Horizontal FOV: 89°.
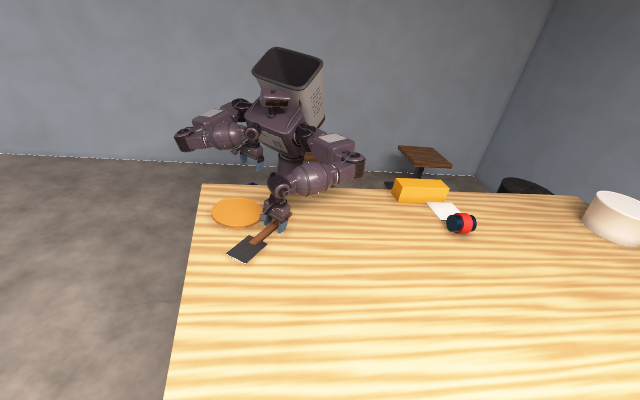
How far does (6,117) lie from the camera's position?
2.832 metres

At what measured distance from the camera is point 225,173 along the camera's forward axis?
3322 millimetres

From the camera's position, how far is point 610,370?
0.966 meters

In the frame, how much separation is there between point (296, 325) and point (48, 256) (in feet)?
6.680

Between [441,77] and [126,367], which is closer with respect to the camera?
[126,367]

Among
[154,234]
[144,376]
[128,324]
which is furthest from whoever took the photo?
[154,234]

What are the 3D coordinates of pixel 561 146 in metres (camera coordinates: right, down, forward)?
(2.326, -0.515, 3.138)

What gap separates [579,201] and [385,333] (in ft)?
5.740

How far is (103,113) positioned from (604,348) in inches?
145.26

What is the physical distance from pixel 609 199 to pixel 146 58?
340.0cm

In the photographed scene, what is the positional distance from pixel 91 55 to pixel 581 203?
3.749 metres

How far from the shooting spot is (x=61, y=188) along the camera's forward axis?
269.2cm

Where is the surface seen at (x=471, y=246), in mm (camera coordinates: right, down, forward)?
(646, 198, 1389)

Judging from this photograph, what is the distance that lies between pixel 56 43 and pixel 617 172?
4.675 m

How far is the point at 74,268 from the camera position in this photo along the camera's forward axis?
2.040 meters

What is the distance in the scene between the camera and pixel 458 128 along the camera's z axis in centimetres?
383.2

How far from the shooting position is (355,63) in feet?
10.434

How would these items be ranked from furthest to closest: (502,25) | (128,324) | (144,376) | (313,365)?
(502,25) > (128,324) > (144,376) > (313,365)

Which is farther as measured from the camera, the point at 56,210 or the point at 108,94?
the point at 108,94

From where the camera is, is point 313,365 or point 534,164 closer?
point 313,365

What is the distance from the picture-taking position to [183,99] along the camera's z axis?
304.3 centimetres

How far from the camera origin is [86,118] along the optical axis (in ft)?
9.728

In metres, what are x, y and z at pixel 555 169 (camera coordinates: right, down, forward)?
(2.307, -0.299, 3.192)
